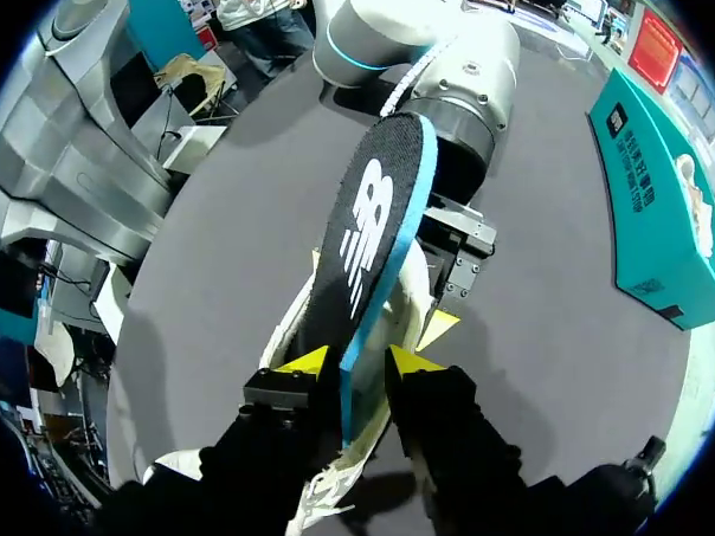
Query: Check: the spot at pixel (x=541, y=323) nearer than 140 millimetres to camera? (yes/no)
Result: no
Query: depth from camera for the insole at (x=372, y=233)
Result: 91 millimetres
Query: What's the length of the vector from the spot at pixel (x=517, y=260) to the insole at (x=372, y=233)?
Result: 198 millimetres
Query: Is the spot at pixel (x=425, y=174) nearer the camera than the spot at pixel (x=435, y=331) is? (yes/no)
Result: yes
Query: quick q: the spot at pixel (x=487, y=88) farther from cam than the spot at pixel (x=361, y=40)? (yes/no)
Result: no
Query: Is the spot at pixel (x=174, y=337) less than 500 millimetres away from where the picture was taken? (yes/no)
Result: yes
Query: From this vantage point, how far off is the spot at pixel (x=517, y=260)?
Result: 214 millimetres
